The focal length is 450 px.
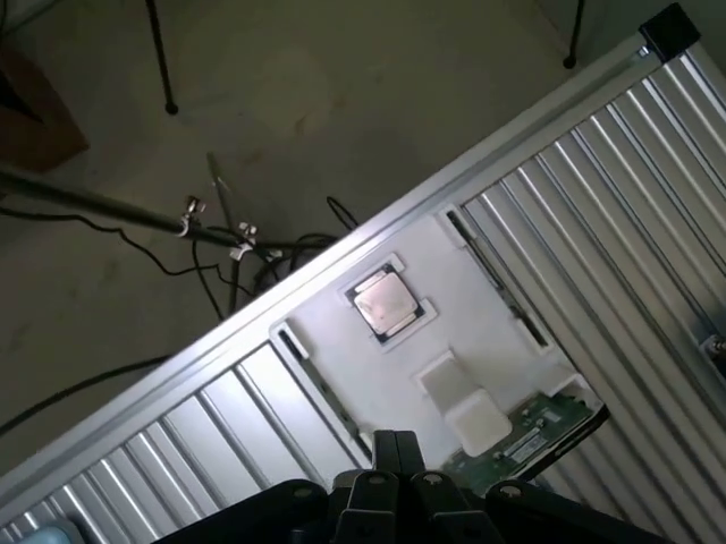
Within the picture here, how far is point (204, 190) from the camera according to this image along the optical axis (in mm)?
1247

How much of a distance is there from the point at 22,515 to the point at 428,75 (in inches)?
49.91

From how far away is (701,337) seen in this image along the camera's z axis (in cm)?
38.7

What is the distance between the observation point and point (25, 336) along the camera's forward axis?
123.3 centimetres

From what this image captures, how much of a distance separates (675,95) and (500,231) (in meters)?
0.200

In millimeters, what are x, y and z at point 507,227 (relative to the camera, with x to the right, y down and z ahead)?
(127, -44, 390)

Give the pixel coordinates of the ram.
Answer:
(543, 435)

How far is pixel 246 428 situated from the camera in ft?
1.266

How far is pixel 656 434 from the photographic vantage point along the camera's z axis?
0.387 meters

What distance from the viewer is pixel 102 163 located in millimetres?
1255

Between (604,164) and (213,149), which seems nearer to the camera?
(604,164)

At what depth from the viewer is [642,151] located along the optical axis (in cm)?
39.2

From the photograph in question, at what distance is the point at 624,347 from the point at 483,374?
12.8 cm

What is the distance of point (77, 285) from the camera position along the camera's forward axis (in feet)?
4.067

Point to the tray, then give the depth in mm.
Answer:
(477, 285), 382 mm

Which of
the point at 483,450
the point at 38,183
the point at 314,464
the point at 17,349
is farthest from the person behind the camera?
the point at 17,349

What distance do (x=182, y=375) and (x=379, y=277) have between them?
19.3cm

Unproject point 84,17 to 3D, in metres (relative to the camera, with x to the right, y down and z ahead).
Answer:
(-0.801, -0.750, 1.273)

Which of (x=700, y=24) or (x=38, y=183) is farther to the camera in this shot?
(x=700, y=24)
